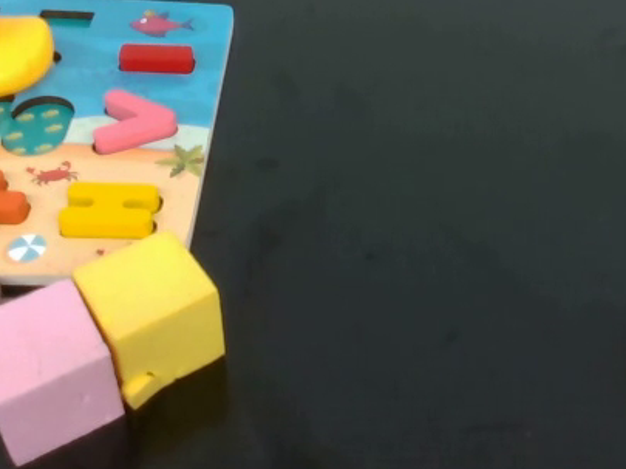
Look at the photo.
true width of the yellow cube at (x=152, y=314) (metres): 0.03
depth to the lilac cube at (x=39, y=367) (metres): 0.26
